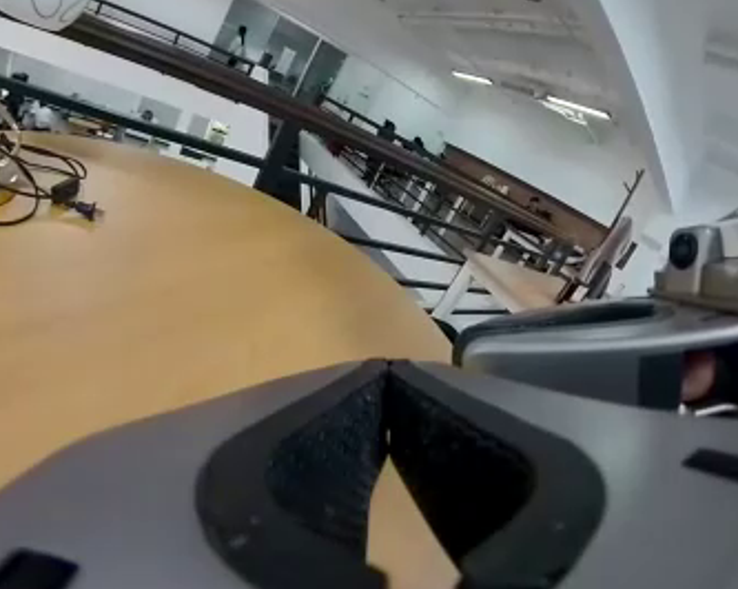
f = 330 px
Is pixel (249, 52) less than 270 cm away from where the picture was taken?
No.
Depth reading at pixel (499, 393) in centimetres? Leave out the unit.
9.1
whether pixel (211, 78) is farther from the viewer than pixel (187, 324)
Yes.
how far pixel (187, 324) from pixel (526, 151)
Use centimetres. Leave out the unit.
629.9
